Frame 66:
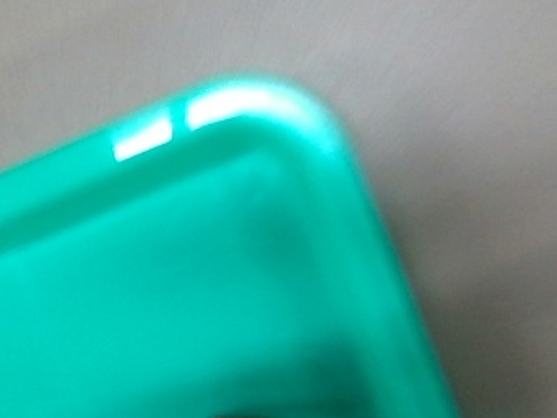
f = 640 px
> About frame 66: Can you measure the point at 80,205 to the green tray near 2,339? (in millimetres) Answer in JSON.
{"answer_mm": 69}
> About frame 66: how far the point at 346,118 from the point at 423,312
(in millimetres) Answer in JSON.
{"answer_mm": 78}
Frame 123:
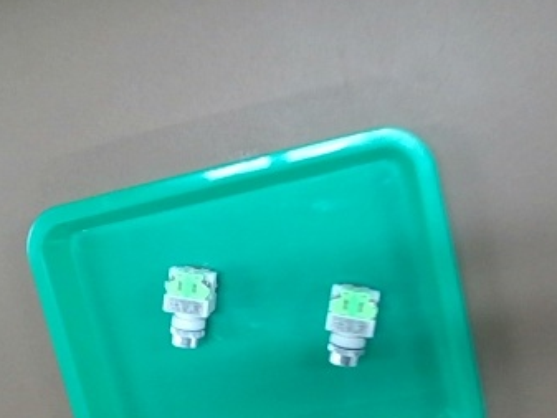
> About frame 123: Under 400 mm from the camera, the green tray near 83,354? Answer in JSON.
{"answer": false}
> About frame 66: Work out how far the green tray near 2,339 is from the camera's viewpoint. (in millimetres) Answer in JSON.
{"answer_mm": 251}
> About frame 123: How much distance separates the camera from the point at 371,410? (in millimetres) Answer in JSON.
{"answer_mm": 521}
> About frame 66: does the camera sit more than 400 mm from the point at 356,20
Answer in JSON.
{"answer": false}
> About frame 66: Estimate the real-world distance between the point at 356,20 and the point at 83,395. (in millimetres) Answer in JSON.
{"answer_mm": 177}
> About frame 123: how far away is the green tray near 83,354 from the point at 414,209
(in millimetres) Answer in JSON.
{"answer_mm": 298}
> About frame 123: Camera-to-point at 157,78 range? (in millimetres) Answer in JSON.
{"answer_mm": 523}
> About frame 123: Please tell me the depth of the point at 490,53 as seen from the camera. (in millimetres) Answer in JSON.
{"answer_mm": 486}
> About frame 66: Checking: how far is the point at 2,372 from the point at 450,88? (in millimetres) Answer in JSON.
{"answer_mm": 204}
